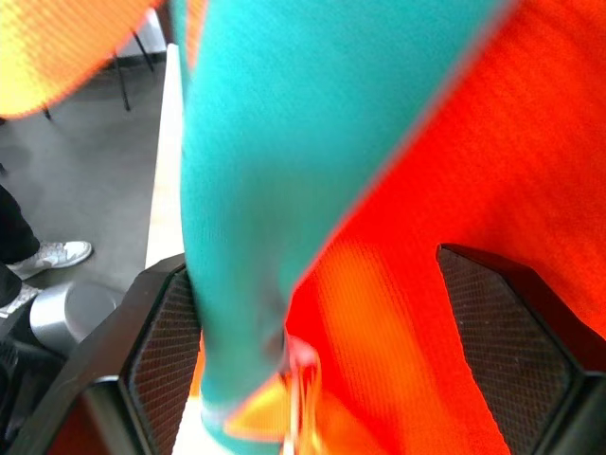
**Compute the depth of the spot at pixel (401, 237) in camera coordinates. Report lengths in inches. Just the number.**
4.0

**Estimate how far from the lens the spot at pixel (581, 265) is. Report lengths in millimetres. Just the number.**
82

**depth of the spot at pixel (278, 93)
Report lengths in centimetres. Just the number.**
6.3

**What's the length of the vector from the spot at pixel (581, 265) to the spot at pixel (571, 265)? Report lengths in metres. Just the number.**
0.002

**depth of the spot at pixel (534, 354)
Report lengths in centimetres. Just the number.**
6.5

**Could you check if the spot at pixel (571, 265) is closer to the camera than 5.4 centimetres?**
No

